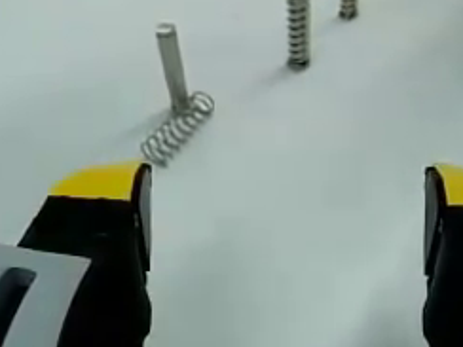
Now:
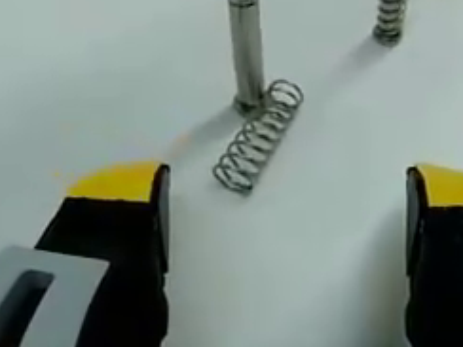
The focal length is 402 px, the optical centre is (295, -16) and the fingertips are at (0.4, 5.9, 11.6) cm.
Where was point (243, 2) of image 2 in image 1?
[166, 34]
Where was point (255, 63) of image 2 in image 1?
[179, 78]
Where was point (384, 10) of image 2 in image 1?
[292, 43]
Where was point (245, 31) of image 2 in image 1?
[170, 55]
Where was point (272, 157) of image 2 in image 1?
[183, 146]
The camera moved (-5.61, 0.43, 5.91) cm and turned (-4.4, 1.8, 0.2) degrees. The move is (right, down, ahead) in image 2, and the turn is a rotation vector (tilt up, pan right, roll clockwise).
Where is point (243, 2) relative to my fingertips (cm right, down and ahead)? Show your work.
In image 1: (166, 34)
Lens distortion: too large to triangulate
Estimated depth ≈ 14.3 cm
Right of the camera = (x − centre x) × depth ÷ focal length = (243 − 295) × 14.3 ÷ 402 = -1.8 cm
Down from the camera = (y − centre y) × depth ÷ focal length = (2 − (-16)) × 14.3 ÷ 402 = 0.6 cm
Offset = (right, down, depth) − fingertips = (-1.8, 0.6, 14.3) − (0.4, 5.9, 11.6) = (-2.2, -5.3, 2.7) cm
Is that point where the fingertips would close? no
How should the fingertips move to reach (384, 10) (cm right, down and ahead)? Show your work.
In image 1: (292, 43)
Lens distortion: small
Corrected for the turn = (292, 43) rotated by (4.4, -1.8, -0.2) degrees = (280, 12)
Shift in x = 280 − 384 = -104 px
Pixels from centre = 280 − 295 = -15 px
Depth = (focal length × move right − pixels from centre × move ahead) ÷ shift = (402 × (-5.61) − (-15) × 5.91) ÷ (-104) = (-2255.22 − (-88.65)) ÷ (-104) = -2166.57 ÷ (-104) = 20.8 cm
Right of the camera = (x − centre x) × depth ÷ focal length = (384 − 295) × 20.8 ÷ 402 = 4.6 cm
Down from the camera = (y − centre y) × depth ÷ focal length = (10 − (-16)) × 20.8 ÷ 402 = 1.3 cm
Offset = (right, down, depth) − fingertips = (4.6, 1.3, 20.8) − (0.4, 5.9, 11.6) = (4.2, -4.6, 9.2) cm
Is that point where the fingertips would close? no
